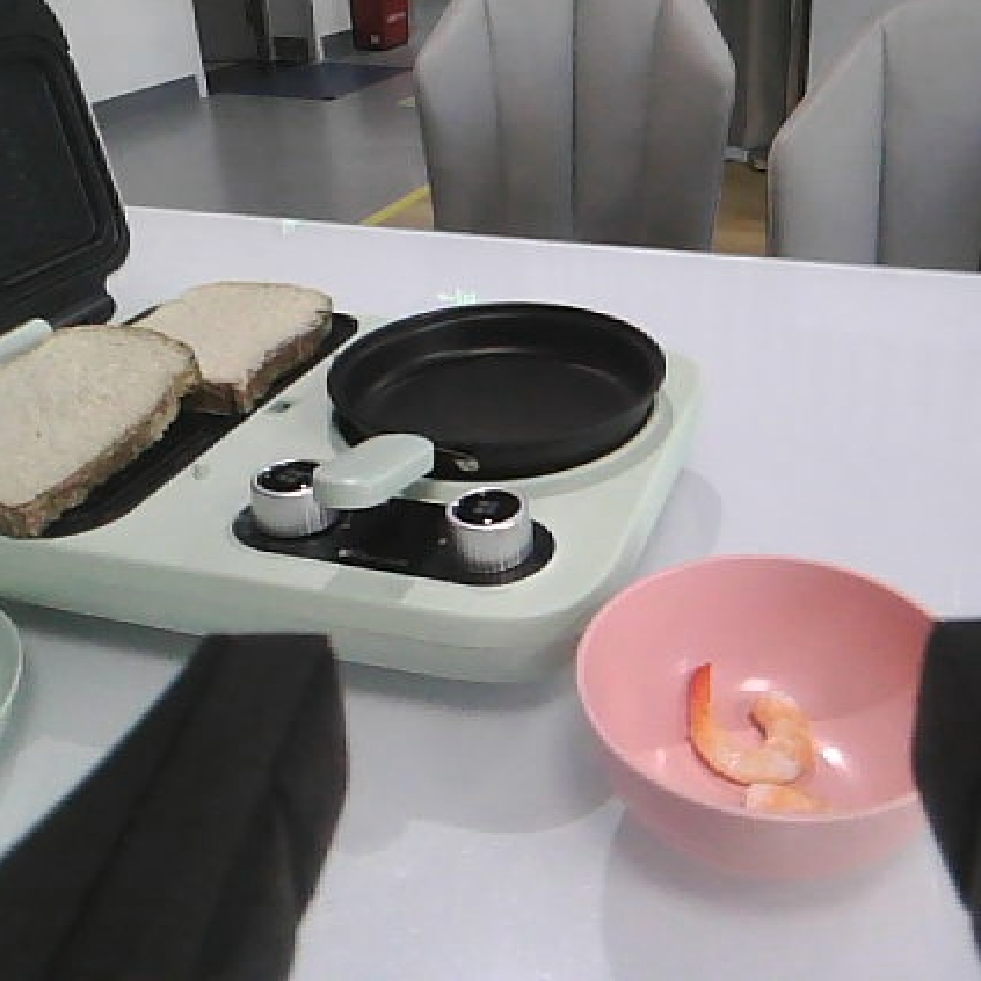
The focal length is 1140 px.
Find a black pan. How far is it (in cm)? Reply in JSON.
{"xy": [520, 390], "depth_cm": 58.0}
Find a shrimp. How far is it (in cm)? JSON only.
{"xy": [782, 759], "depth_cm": 40.2}
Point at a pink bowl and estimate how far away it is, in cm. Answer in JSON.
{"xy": [812, 631], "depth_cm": 42.9}
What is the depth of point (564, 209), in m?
1.90
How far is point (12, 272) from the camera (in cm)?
61.6
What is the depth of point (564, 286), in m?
0.88
